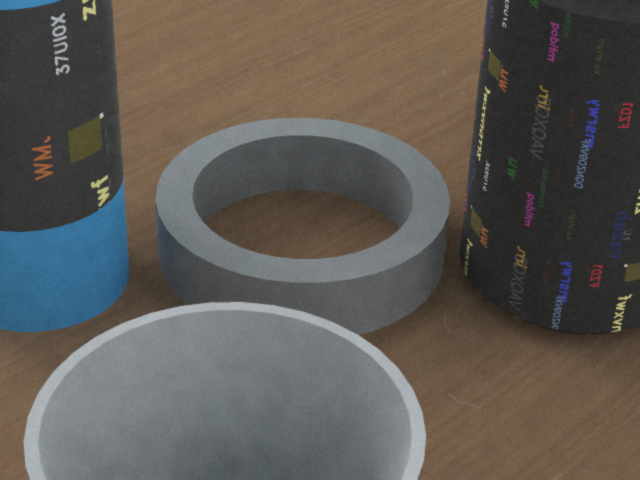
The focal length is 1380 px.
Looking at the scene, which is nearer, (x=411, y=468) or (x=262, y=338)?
(x=411, y=468)

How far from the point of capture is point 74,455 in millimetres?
313

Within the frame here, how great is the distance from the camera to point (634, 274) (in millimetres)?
435

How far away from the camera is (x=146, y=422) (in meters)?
0.333

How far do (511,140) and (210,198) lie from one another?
0.125 meters

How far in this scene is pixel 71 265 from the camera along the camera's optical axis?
43.8 cm

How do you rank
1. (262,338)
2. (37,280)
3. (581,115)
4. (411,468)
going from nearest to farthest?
(411,468) < (262,338) < (581,115) < (37,280)

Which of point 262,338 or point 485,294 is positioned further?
point 485,294

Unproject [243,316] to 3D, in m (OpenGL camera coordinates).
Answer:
(-0.018, -0.018, -0.328)

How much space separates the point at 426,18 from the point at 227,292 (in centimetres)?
24.1

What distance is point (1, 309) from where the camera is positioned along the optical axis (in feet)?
1.454

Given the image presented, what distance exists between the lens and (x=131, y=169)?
527mm

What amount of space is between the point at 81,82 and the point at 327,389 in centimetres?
13.4

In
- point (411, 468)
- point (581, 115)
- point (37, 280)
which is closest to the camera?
point (411, 468)

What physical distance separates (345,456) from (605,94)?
13.7 centimetres

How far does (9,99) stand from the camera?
397mm

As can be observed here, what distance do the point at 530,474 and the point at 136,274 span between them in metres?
0.154

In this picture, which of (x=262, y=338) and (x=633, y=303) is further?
(x=633, y=303)

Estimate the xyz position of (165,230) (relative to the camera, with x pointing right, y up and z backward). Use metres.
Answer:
(-0.051, 0.003, -0.457)

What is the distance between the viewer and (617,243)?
1.396ft

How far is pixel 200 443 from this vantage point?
1.124 ft

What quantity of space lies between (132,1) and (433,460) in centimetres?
31.9

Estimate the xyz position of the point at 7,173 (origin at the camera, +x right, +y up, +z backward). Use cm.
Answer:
(-9.3, 2.0, -41.2)
